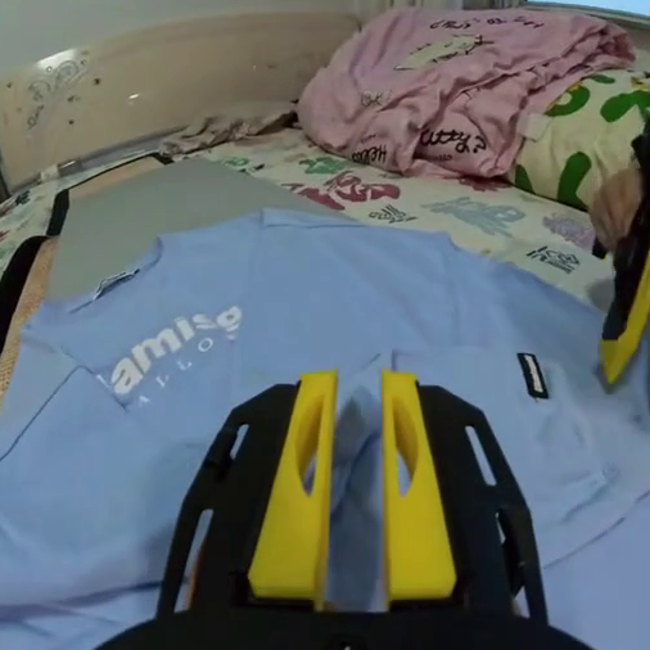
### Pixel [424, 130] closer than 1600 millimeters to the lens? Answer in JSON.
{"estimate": true}

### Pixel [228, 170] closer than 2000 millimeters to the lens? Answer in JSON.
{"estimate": true}

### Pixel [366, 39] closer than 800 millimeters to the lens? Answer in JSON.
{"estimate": false}

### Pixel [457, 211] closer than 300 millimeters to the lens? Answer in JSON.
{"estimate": false}

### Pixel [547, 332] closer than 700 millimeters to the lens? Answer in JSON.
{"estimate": true}

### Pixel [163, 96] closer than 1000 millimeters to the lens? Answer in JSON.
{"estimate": false}

